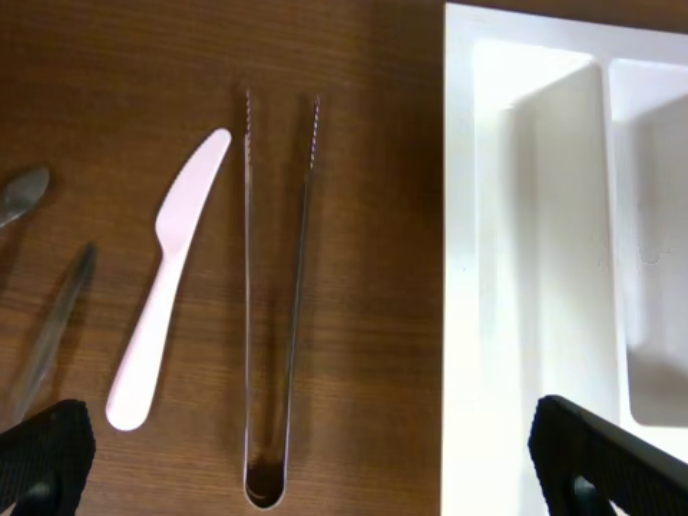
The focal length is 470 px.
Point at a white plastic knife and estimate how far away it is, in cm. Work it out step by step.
Pixel: (185, 201)
Endpoints: (118, 429), (205, 141)
Size in pixels = √((205 - 118)² + (429 - 141)²) = 301 px
True size ≈ 16.4 cm
Distance = focal length · true size / size in pixels = 470 · 16.4 / 301 = 25.6 cm
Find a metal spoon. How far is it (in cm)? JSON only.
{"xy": [19, 195], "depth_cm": 25.5}
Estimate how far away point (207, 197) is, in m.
0.268
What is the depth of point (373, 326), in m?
0.265
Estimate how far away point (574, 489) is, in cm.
8.3
